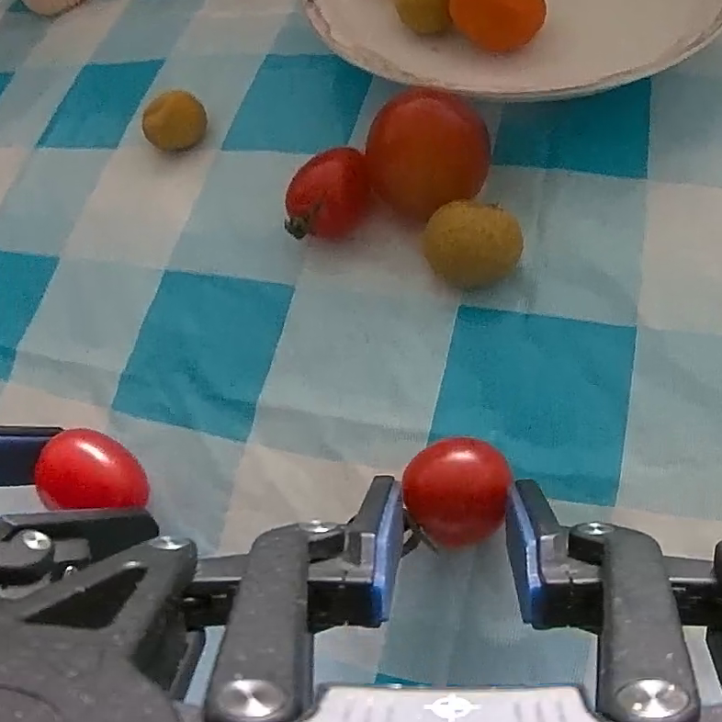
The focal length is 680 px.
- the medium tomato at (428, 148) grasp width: 4.1 centimeters.
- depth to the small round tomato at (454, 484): 13.8 centimeters.
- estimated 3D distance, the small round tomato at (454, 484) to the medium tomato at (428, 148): 11.2 centimeters.
